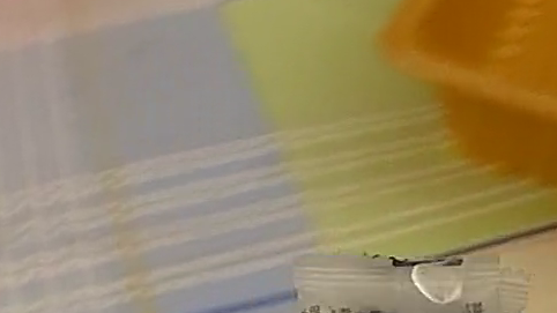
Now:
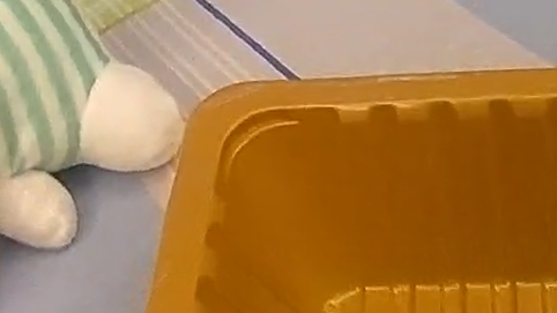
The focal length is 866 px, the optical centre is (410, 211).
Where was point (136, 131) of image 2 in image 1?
out of view
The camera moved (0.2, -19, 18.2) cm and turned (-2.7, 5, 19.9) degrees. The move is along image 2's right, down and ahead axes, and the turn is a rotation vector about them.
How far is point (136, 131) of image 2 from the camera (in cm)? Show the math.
In image 1: out of view, so can't triangulate
Depth ≈ 29.7 cm
